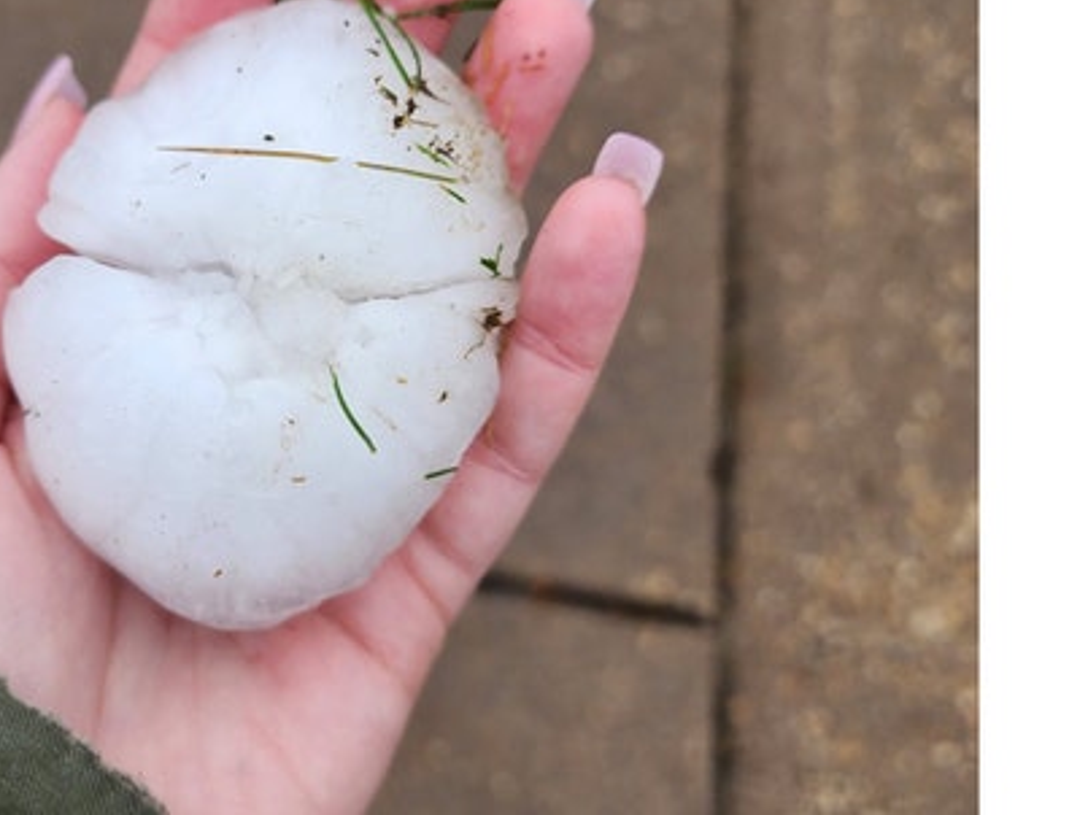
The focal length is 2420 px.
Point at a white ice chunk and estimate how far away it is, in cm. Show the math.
Pixel: (265, 308)
Edges: (174, 611), (363, 6)
Span in the image = √((363 − 174)² + (611 − 6)²) = 634 px
Physical span ≈ 9.0 cm
Depth = focal length × physical span ÷ span in the image = 2420 × 9.0 ÷ 634 = 34.4 cm
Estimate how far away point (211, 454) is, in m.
0.34
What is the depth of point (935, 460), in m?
0.43
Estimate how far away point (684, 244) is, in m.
0.44
